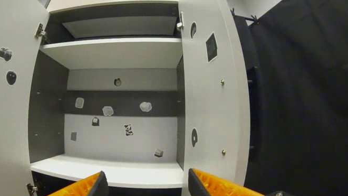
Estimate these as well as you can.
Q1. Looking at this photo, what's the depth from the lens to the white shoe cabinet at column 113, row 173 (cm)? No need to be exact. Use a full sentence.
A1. In camera coordinates, the white shoe cabinet at column 113, row 173 has a depth of 46 cm.

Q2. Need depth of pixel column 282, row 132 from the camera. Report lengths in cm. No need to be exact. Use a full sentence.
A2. Seen from the camera, pixel column 282, row 132 lies at a depth of 93 cm.

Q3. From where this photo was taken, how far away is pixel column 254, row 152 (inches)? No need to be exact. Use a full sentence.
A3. Relative to the camera, pixel column 254, row 152 sits at a depth of 41 in.

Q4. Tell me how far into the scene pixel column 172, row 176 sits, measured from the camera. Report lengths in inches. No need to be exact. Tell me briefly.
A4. Pixel column 172, row 176 is at a depth of 19 in.

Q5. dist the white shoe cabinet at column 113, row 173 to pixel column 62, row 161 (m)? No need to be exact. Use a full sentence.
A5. The white shoe cabinet at column 113, row 173 and pixel column 62, row 161 sit about 0.22 m from each other.

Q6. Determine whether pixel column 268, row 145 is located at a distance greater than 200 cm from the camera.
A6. no

